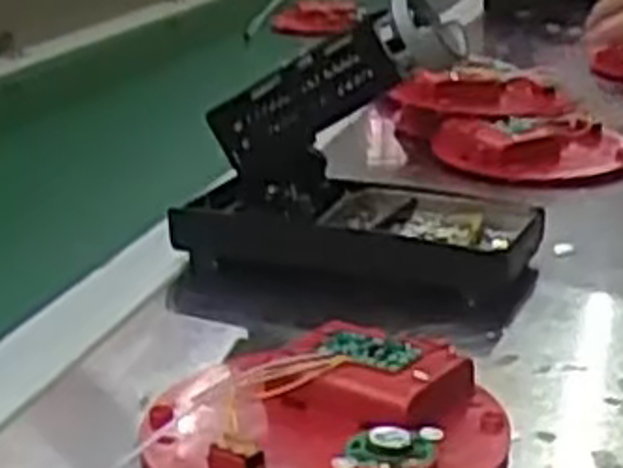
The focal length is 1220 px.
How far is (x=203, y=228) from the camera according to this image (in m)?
0.586

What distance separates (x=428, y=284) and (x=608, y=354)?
100mm

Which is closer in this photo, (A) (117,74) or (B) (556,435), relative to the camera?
(B) (556,435)

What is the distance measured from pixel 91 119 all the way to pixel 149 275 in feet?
2.329

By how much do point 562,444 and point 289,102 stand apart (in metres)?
0.234

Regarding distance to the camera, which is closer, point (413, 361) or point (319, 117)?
point (413, 361)

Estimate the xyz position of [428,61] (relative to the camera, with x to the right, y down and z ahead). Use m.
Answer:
(0.053, -0.079, 0.558)

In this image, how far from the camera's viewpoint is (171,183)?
141.3 cm

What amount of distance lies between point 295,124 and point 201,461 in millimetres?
236

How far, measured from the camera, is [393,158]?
89.0 centimetres

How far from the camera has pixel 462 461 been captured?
1.279ft

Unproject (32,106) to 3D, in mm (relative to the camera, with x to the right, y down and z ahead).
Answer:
(-274, -125, 1228)

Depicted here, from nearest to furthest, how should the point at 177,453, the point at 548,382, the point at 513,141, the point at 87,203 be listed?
the point at 177,453, the point at 548,382, the point at 513,141, the point at 87,203

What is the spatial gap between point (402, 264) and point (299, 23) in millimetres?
827

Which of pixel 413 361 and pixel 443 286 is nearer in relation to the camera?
pixel 413 361

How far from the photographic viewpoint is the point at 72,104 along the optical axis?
1.244m

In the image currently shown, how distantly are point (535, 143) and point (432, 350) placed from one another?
0.335 metres

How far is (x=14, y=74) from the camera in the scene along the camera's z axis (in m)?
1.167

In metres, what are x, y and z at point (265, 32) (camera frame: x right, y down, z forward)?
(-0.049, -0.215, 1.324)

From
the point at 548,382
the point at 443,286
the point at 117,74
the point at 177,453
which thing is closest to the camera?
the point at 177,453

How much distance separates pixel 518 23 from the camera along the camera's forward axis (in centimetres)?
134.7

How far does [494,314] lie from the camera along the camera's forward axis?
520mm

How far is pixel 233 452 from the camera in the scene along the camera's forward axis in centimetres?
38.1
